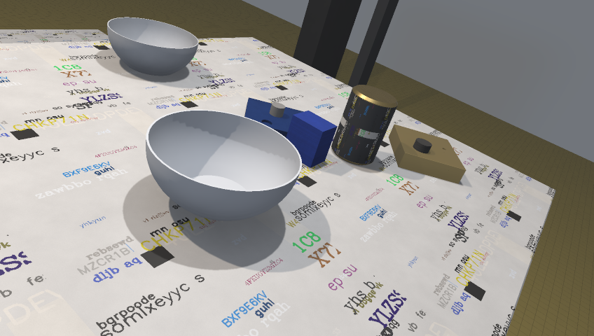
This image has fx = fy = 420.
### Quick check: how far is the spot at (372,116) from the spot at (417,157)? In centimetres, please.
12.8 cm.

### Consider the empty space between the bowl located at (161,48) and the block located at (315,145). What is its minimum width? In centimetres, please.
24.8 cm.

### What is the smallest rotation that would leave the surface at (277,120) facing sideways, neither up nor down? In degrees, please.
89 degrees.

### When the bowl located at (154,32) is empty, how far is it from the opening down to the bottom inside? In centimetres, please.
6.1 cm.

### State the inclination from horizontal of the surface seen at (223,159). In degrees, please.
46 degrees.

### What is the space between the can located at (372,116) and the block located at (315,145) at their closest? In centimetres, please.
3.1 cm.

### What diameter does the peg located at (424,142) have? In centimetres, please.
2.8 cm.

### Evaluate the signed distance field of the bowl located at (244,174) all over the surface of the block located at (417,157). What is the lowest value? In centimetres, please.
26.6 cm.

